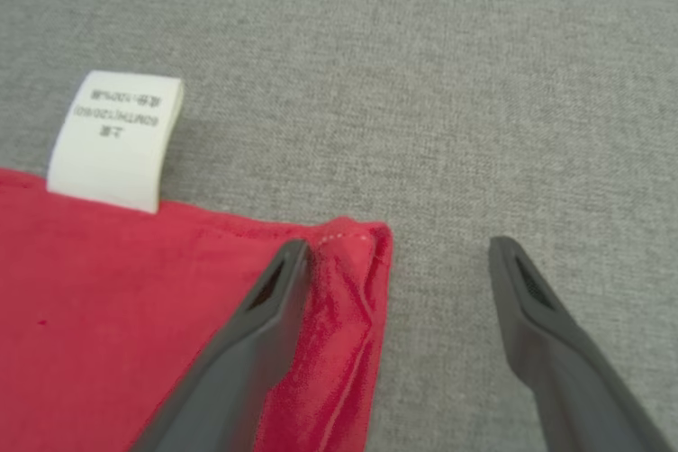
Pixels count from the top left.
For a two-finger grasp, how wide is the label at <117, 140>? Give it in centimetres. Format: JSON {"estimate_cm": 2.5}
